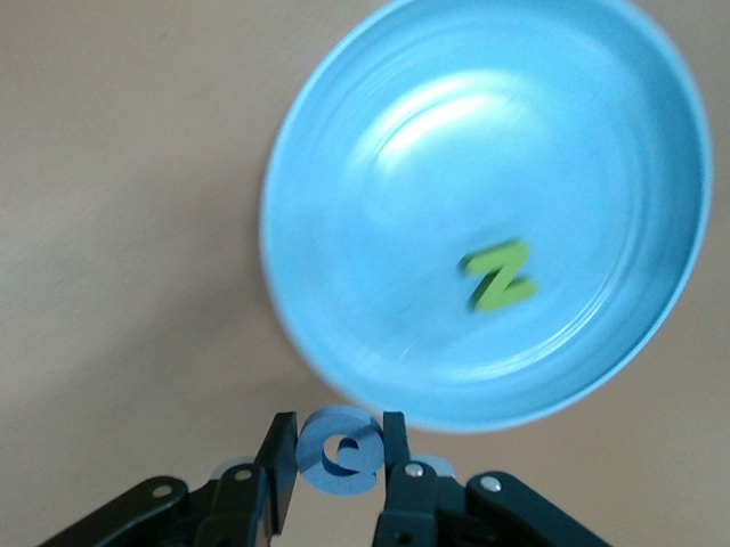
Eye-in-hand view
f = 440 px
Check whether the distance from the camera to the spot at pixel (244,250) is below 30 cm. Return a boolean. True
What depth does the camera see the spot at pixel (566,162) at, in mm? Around 205 mm.
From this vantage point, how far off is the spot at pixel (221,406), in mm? Around 230 mm.
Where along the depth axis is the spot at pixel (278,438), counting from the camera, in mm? Around 139 mm.
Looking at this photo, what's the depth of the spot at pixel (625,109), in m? Around 0.196 m.
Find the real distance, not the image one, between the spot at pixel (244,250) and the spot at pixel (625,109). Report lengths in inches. Around 7.3 in.
